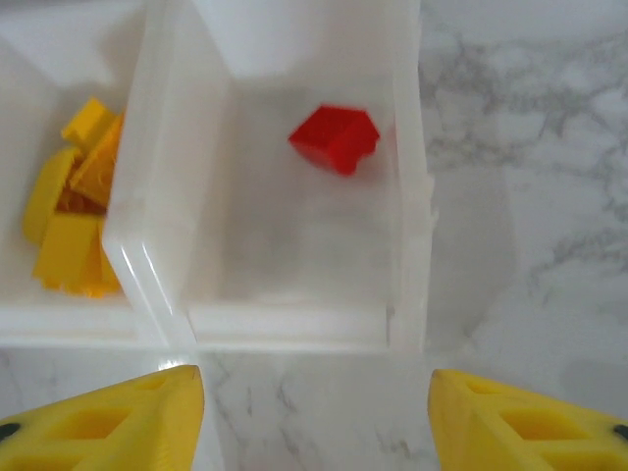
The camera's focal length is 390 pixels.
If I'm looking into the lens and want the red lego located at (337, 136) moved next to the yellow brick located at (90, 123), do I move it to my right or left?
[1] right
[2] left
1
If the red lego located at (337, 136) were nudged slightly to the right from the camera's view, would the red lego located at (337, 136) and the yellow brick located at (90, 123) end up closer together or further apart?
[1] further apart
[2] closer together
1
